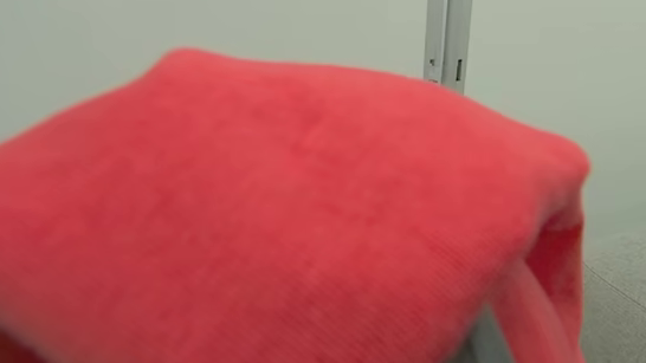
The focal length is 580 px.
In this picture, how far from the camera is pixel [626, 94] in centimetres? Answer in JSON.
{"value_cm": 105.4}
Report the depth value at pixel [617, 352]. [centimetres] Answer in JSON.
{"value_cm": 58.7}
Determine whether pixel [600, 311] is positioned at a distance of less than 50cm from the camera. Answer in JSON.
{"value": false}
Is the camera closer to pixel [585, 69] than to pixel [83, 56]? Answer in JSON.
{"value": false}
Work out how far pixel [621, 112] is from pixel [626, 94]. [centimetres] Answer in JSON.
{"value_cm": 3.7}
